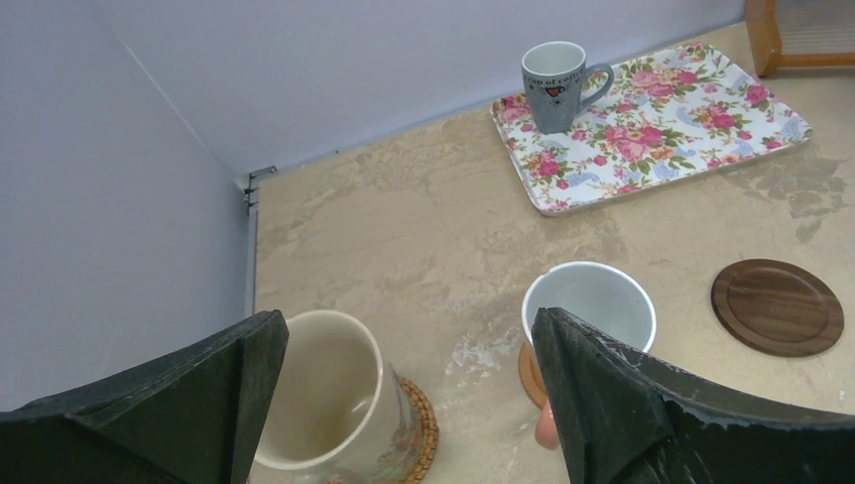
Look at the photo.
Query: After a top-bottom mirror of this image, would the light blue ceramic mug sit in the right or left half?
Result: right
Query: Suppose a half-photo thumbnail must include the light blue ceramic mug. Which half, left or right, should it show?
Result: right
